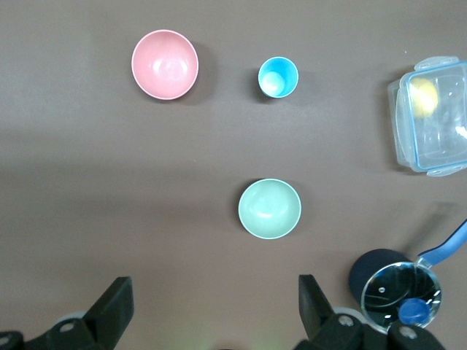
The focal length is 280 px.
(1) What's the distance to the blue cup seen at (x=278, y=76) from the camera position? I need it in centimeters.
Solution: 60.0cm.
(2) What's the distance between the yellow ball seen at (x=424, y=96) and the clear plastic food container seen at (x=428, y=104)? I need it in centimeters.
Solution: 1.9cm.
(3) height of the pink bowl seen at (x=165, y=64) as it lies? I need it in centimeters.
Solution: 4.2cm.
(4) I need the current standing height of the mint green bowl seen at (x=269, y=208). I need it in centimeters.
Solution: 3.6cm.
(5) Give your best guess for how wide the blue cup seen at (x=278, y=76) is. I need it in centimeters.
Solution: 8.0cm.
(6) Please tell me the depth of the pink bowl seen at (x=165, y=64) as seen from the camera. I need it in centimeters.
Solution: 59.5cm.
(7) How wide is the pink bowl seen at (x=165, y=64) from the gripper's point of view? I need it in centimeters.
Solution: 13.2cm.
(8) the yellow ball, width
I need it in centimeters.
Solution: 5.7cm.
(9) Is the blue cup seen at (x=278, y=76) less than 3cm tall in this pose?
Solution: No.
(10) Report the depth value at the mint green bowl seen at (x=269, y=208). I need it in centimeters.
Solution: 64.8cm.
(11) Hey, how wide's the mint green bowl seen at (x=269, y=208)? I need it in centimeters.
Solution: 13.7cm.
